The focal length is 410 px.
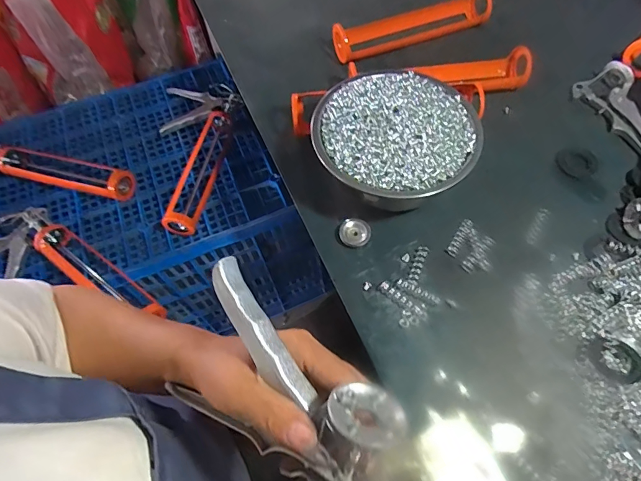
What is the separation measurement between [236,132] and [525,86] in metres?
0.518

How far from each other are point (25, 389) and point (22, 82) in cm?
93.9

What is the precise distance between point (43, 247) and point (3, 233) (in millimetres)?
94

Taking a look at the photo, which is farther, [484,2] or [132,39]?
[132,39]

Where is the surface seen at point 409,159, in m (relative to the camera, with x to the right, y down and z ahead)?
(0.094, -0.085, 0.430)

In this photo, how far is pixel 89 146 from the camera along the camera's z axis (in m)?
0.870

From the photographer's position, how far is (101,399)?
0.283 metres

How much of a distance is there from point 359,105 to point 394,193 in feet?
0.389

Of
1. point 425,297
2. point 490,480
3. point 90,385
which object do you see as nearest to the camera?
point 90,385

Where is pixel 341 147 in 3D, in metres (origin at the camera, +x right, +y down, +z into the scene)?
(0.024, -0.101, 0.449)

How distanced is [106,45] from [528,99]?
93.6 cm

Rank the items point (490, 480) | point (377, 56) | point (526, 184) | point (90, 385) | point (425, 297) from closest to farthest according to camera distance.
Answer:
point (90, 385) < point (490, 480) < point (425, 297) < point (526, 184) < point (377, 56)

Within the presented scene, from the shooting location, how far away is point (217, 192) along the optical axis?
0.768 m

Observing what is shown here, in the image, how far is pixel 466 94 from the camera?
1.787ft

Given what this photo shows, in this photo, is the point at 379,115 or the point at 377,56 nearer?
the point at 379,115

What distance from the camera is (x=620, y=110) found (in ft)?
1.739

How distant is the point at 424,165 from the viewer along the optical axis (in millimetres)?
425

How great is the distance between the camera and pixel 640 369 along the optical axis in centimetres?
37.4

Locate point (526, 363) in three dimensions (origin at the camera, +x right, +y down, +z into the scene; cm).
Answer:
(19.9, 11.9, 39.1)

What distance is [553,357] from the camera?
15.33 inches

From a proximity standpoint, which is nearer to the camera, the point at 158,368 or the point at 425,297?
the point at 158,368

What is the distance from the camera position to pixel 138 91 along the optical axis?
90.6 cm

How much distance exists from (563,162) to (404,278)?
0.266m
